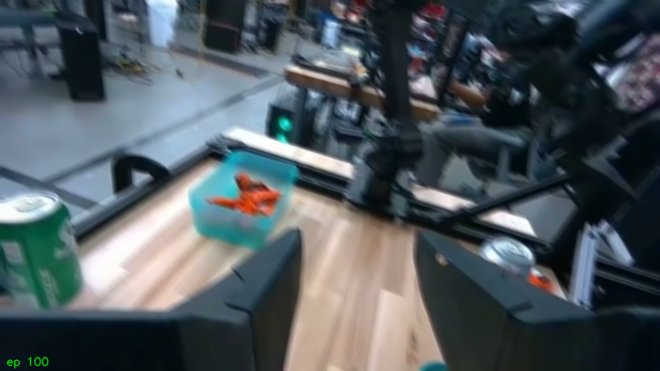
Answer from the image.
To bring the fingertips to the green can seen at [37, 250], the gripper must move 29.2 cm to the left, 10.9 cm down and 17.9 cm forward.
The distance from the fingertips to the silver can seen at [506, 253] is 39.4 cm.
